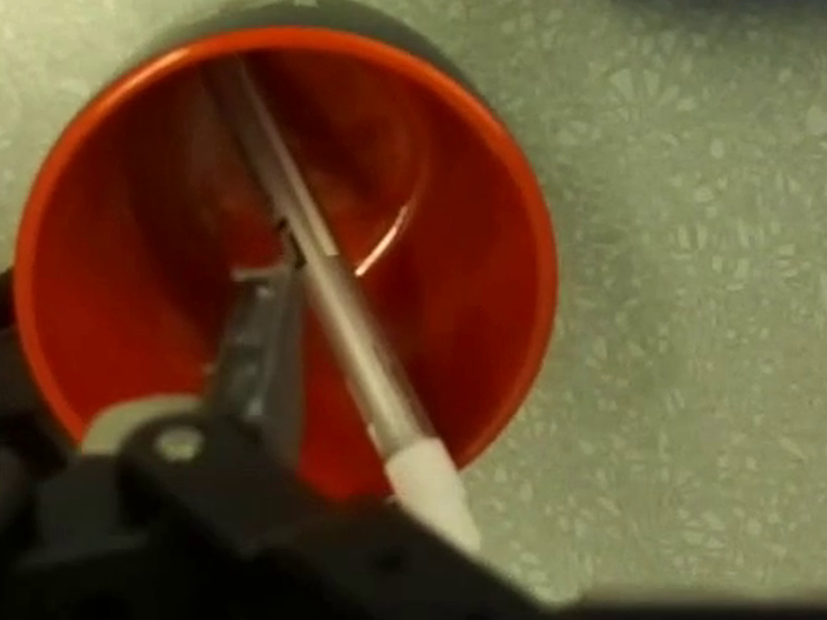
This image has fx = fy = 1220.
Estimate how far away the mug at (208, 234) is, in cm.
19.6
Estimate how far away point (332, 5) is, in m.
0.230
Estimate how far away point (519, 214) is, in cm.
20.4
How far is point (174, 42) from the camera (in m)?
0.195
